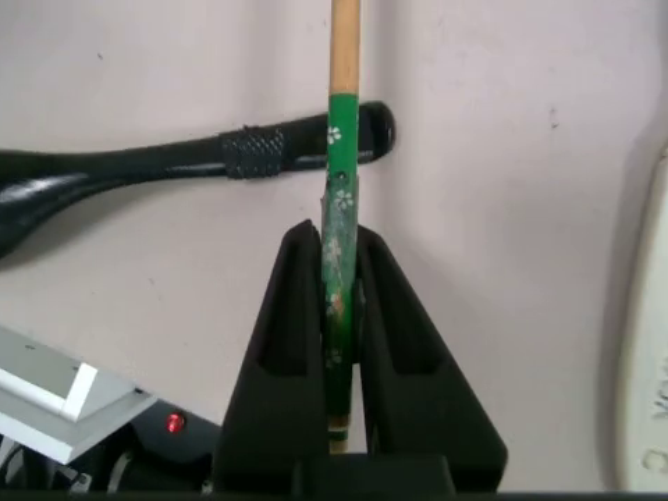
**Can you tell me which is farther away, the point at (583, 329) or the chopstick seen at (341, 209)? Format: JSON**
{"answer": "point at (583, 329)"}

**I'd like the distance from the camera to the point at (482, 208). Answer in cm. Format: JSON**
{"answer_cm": 15.4}

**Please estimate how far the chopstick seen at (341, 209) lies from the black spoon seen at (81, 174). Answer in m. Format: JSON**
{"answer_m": 0.078}

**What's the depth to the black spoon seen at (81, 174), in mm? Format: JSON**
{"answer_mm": 125}

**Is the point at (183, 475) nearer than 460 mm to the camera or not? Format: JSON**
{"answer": false}

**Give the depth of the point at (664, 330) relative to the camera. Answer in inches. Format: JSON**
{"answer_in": 5.6}

